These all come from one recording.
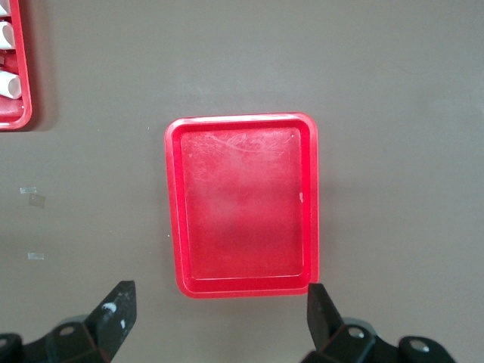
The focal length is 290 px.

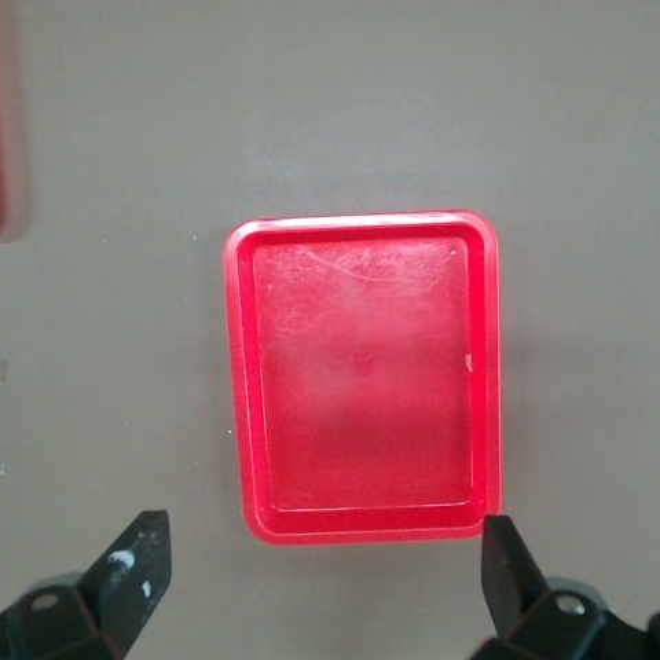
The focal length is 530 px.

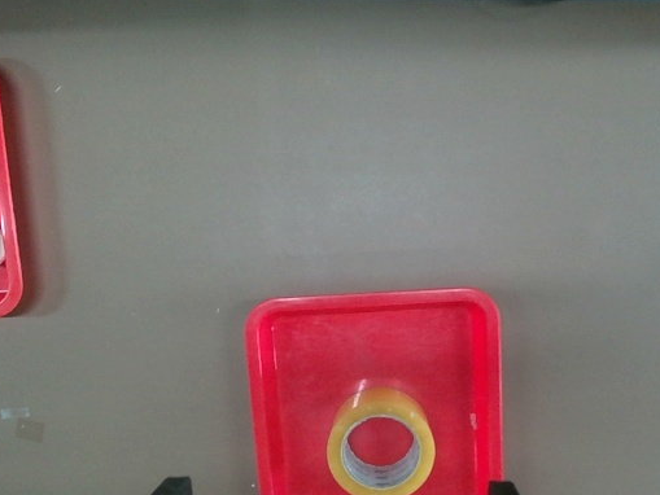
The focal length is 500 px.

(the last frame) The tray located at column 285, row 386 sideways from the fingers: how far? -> Estimate: 3.5 in left.
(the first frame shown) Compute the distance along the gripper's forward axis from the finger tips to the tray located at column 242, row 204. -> The tray located at column 242, row 204: 15.3 in.
